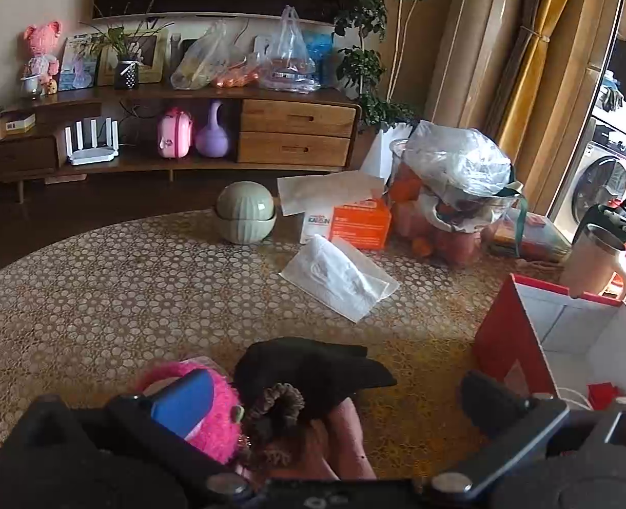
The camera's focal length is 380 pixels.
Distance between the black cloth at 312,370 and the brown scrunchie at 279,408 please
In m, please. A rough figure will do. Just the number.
0.04

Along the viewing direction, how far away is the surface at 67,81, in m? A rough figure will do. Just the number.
1.40

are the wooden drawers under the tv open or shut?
shut

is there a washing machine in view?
yes, at the right edge

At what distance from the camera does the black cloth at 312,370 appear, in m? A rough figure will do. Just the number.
0.31

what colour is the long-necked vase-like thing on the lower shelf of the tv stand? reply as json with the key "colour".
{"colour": "purple"}

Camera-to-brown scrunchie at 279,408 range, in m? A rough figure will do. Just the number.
0.29

